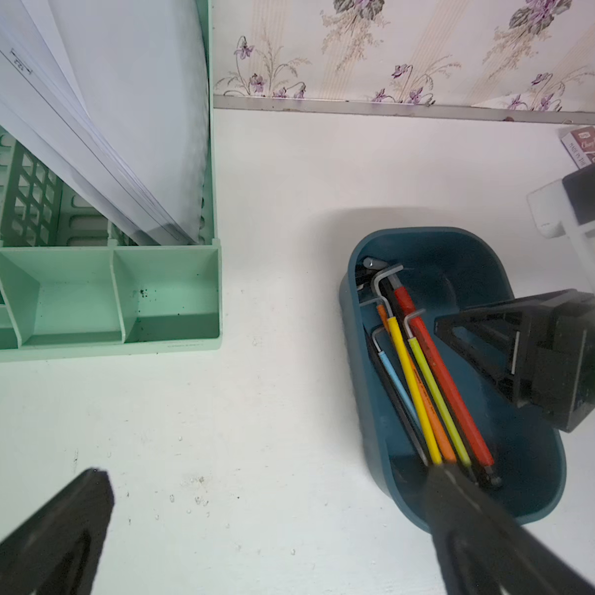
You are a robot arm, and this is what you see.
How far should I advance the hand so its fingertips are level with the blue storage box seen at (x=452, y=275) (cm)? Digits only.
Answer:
28.8
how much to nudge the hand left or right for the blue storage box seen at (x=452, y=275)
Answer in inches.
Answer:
8.3 right
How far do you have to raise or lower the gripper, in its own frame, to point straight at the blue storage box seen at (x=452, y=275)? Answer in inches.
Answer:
2.7 down
